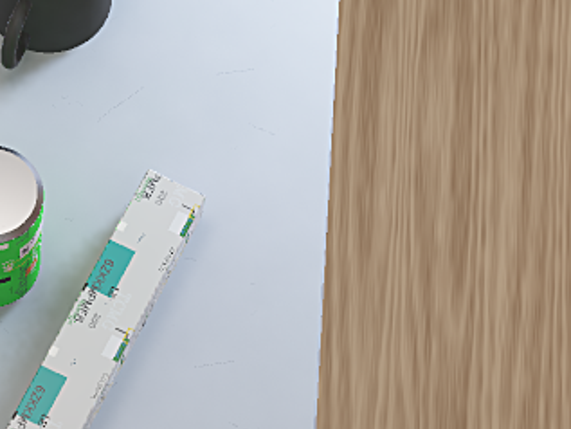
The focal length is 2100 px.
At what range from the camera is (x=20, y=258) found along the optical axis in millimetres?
1321

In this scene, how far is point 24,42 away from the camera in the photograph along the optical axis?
1.439m

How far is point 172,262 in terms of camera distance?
1.381m

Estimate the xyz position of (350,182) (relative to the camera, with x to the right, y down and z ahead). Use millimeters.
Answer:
(77, -37, 2497)

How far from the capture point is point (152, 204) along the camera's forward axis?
1.387 m

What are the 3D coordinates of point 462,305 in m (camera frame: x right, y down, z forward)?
(0.206, 0.106, 2.455)

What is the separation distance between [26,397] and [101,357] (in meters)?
0.055

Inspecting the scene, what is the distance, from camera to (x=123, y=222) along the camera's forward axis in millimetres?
1380

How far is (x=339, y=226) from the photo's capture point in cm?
247.3

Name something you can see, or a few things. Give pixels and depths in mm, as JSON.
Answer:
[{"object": "box", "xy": [105, 323], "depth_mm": 1351}]

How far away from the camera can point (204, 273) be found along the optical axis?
55.78 inches

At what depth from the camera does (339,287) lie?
96.20 inches
